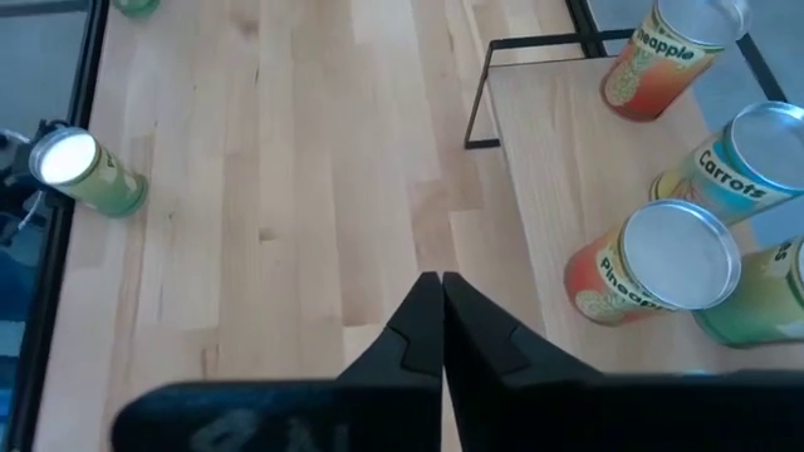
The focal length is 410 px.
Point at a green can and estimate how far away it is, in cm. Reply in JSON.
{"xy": [73, 165], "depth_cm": 43.0}
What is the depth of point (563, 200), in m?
0.359
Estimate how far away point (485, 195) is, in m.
0.520
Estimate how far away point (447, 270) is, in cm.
48.7
